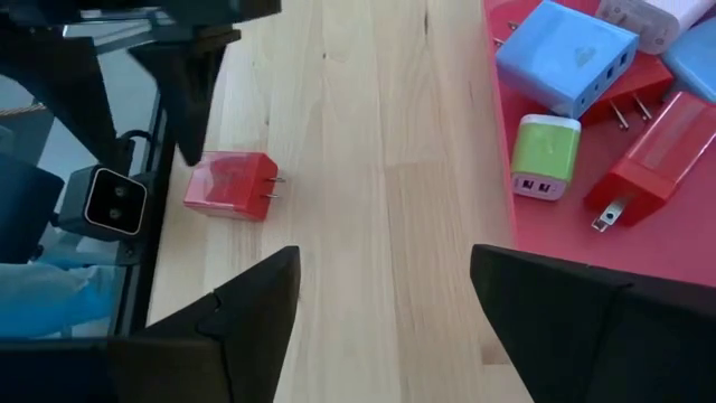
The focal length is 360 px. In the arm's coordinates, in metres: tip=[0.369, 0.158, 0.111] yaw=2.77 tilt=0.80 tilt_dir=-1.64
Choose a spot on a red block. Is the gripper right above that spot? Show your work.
Red block: pixel (232, 180)
Going straight down, the gripper lands at: (434, 306)
Error right in the picture ≈ -0.133 m
Error up in the picture ≈ 0.088 m
Picture right, in the arm's axes = (cos(yaw), sin(yaw)) = (cos(2.77), sin(2.77)) = (-0.932, 0.363)
Picture up, in the arm's axes = (-sin(yaw), cos(yaw)) = (-0.363, -0.932)
Move = error right × picture right + error up × picture up = -0.133 × (-0.932, 0.363) + 0.088 × (-0.363, -0.932) = (0.092, -0.130) m
New position = tip + move = (0.369, 0.158) + (0.092, -0.130) = (0.461, 0.028) m
Length of the move = √(0.092² + (-0.130)²) = 0.159 m
Lined up (within 0.02 m)? 0.159 ≥ 0.02, so no
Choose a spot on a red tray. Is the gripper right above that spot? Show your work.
Red tray: pixel (662, 247)
Going straight down, the gripper lands at: (434, 306)
Error right in the picture ≈ 0.125 m
Error up in the picture ≈ 0.027 m
Picture right, in the arm's axes = (cos(yaw), sin(yaw)) = (cos(2.77), sin(2.77)) = (-0.932, 0.363)
Picture up, in the arm's axes = (-sin(yaw), cos(yaw)) = (-0.363, -0.932)
Move = error right × picture right + error up × picture up = 0.125 × (-0.932, 0.363) + 0.027 × (-0.363, -0.932) = (-0.126, 0.020) m
New position = tip + move = (0.369, 0.158) + (-0.126, 0.020) = (0.243, 0.178) m
Length of the move = √((-0.126)² + 0.020²) = 0.128 m
Lined up (within 0.02 m)? 0.128 ≥ 0.02, so no
